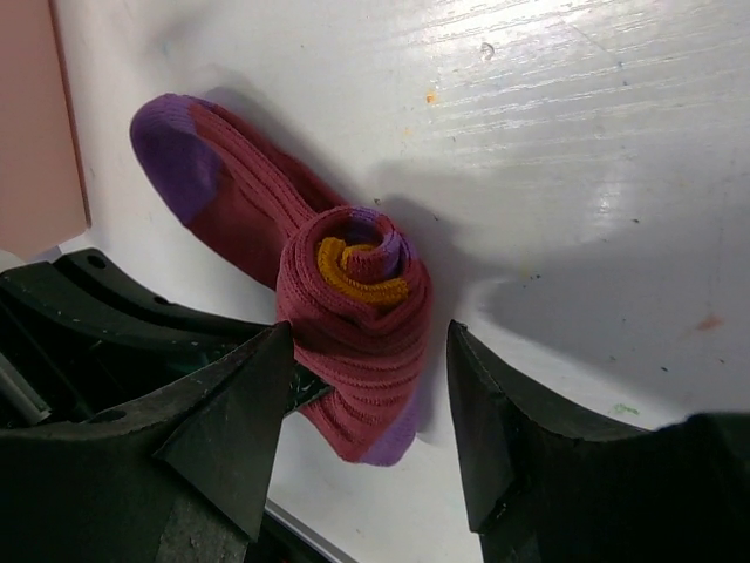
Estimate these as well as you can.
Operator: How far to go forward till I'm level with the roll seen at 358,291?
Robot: 7 mm.
